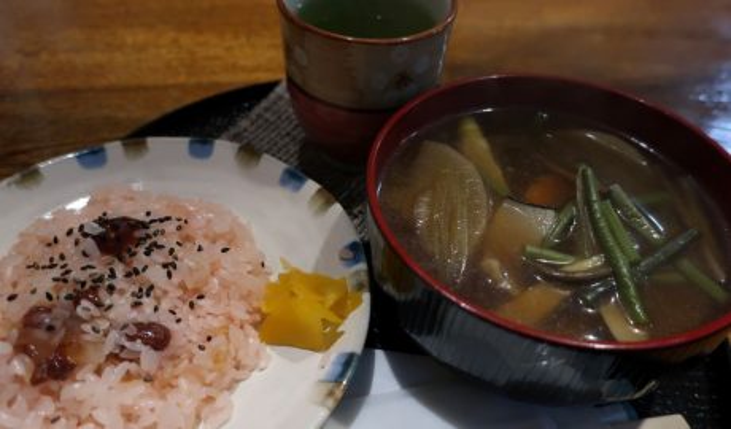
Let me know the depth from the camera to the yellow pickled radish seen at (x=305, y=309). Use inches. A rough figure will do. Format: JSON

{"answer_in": 16}

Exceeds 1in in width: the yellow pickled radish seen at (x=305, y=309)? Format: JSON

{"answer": true}

